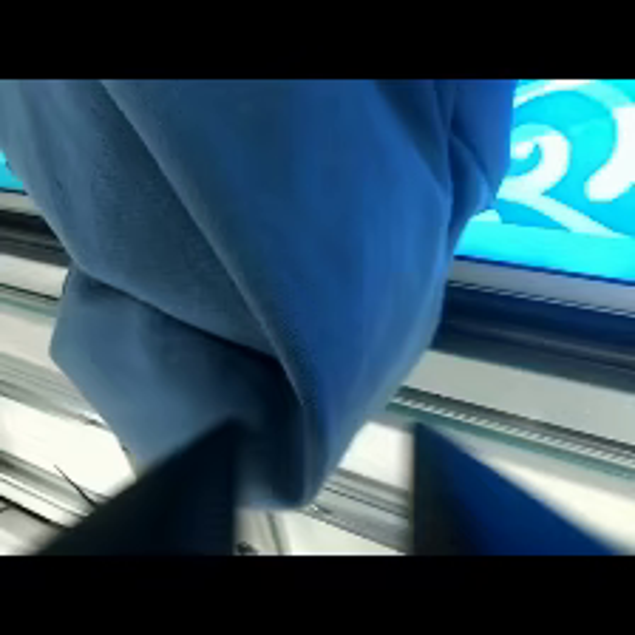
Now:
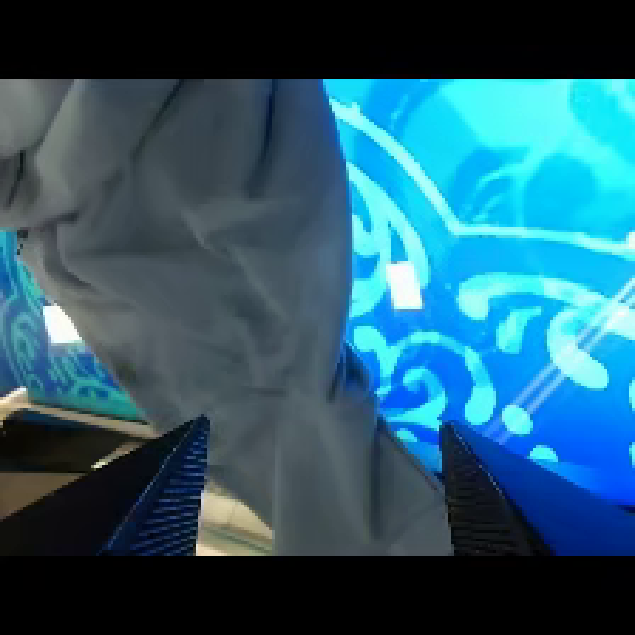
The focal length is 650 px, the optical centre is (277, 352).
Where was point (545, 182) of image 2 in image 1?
out of view
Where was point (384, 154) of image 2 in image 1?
out of view
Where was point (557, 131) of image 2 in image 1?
out of view
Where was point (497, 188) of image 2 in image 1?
out of view
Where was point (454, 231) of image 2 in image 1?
out of view
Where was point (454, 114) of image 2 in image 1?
out of view
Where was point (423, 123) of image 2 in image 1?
out of view
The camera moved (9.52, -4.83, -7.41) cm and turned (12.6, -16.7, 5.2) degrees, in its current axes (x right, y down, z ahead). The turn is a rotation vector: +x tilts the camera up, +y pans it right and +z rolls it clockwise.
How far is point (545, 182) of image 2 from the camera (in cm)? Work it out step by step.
Match in image 1: out of view, so can't triangulate
Depth by eye: about 19.6 cm
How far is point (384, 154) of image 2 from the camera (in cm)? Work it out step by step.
Match in image 1: out of view, so can't triangulate
Depth by eye: about 22.9 cm
